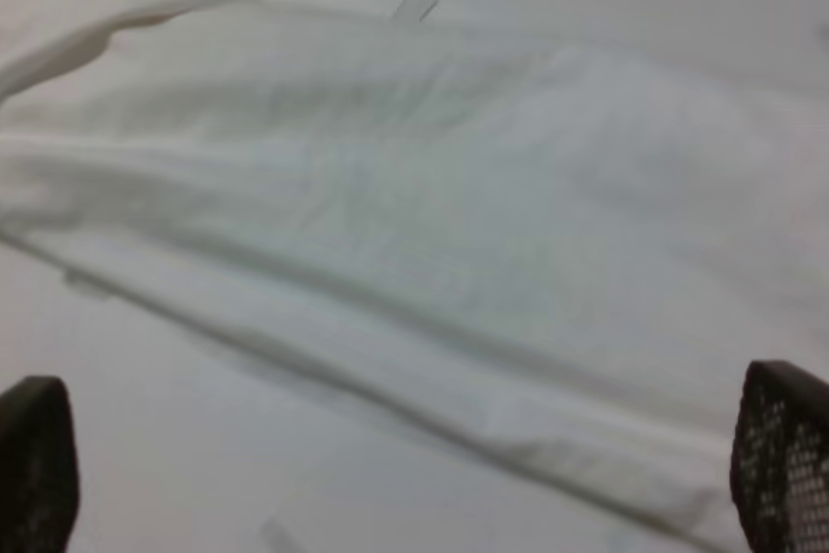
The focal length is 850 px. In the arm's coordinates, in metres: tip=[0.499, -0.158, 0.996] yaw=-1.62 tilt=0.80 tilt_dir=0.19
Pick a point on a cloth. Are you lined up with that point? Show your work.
Cloth: pixel (536, 246)
Spot straight below the gripper: (528, 516)
Offset right in the picture ≈ 0.012 m
Offset up in the picture ≈ 0.117 m
Picture right, in the arm's axes = (cos(yaw), sin(yaw)) = (cos(-1.62), sin(-1.62)) = (-0.049, -0.999)
Picture up, in the arm's axes = (-sin(yaw), cos(yaw)) = (0.999, -0.049)
Move = offset right × picture right + offset up × picture up = 0.012 × (-0.049, -0.999) + 0.117 × (0.999, -0.049) = (0.116, -0.018) m
Target = tip + move = (0.499, -0.158) + (0.116, -0.018) = (0.615, -0.176) m
Distance to move = √(0.116² + (-0.018)²) = 0.117 m
Lined up (within 0.02 m)? 0.117 ≥ 0.02, so no
